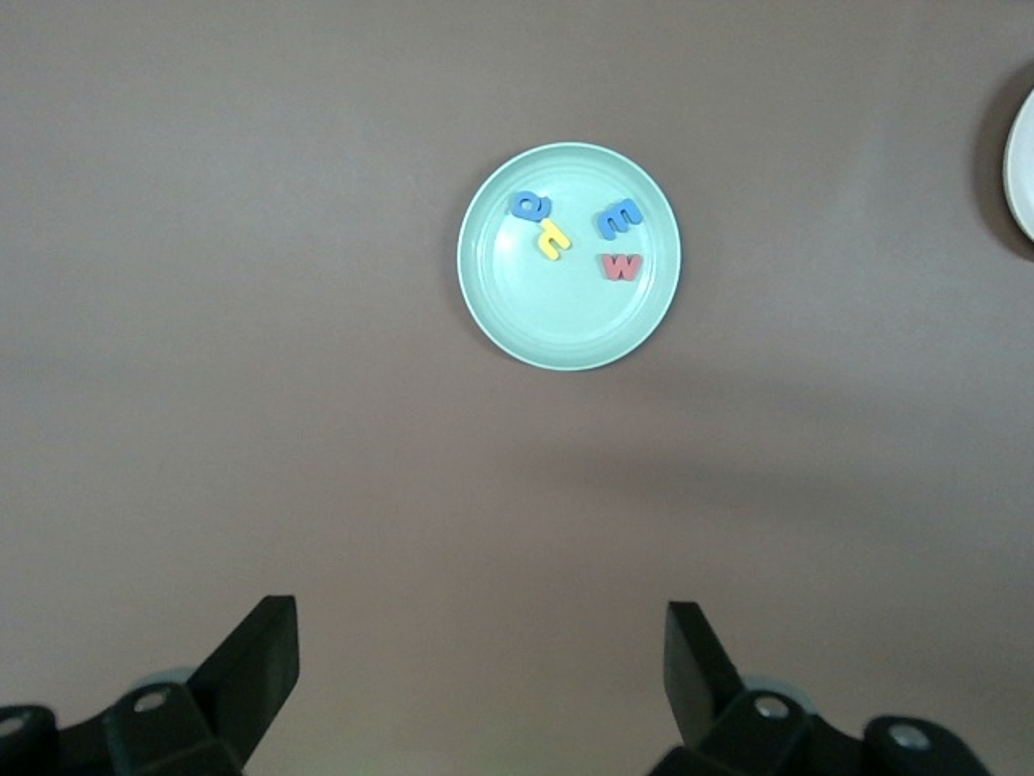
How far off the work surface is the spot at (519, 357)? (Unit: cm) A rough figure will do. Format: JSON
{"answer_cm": 3}
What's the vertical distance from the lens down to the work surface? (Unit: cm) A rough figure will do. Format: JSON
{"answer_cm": 60}
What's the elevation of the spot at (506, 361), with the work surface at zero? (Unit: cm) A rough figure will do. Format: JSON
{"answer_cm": 0}
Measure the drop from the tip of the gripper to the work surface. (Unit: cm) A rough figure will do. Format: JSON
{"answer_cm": 45}
